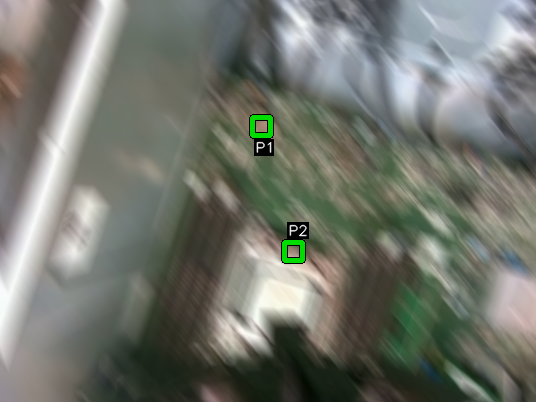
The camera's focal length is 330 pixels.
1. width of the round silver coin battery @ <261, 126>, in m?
approximately 0.021 m
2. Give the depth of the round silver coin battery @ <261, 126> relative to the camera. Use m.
approximately 0.235 m
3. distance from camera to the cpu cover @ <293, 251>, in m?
approximately 0.232 m
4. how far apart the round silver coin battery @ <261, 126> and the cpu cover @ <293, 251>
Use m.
approximately 0.091 m
